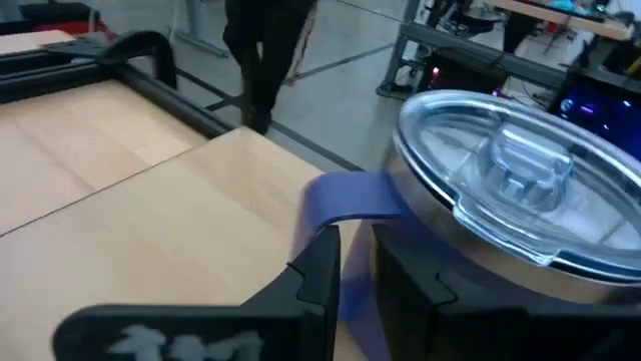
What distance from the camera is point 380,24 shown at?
4.082 meters

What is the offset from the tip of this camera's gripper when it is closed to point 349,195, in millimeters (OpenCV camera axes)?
(-1, -14, 5)

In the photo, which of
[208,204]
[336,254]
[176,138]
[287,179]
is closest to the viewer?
[336,254]

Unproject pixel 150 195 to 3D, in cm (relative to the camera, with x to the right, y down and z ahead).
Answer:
(-11.0, 0.9, 20.7)

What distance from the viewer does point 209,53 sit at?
2.576m

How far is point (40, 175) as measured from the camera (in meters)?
0.262

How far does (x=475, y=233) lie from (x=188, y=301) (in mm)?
137

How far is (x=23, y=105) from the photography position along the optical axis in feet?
1.078

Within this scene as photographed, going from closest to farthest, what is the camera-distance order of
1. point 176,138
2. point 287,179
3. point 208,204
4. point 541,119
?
point 541,119 < point 208,204 < point 287,179 < point 176,138

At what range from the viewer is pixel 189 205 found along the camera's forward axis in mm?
206

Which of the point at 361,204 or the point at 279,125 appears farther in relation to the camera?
the point at 279,125

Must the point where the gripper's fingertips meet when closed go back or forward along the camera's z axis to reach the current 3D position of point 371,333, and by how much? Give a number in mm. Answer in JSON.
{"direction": "forward", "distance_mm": 36}

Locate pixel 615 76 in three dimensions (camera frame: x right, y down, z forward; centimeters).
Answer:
(143.5, -51.0, 156.4)

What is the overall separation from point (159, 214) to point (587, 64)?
213.3 centimetres

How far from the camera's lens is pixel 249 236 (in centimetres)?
19.5

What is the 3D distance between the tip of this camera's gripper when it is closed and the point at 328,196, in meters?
0.016

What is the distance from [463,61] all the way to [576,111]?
25.12 inches

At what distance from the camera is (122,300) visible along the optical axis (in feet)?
0.505

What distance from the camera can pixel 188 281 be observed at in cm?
16.7

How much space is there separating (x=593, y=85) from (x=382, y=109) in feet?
3.842

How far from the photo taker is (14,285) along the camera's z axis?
0.493 feet

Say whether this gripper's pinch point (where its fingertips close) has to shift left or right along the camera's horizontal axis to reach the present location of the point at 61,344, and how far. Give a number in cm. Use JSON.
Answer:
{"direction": "left", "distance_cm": 3.9}

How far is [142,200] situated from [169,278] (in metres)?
0.062

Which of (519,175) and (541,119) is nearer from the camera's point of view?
(519,175)

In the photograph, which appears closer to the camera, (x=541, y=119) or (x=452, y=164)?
(x=452, y=164)

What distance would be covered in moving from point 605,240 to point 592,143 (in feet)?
0.166

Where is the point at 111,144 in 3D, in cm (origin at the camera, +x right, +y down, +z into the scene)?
(-20.0, -3.5, 30.6)
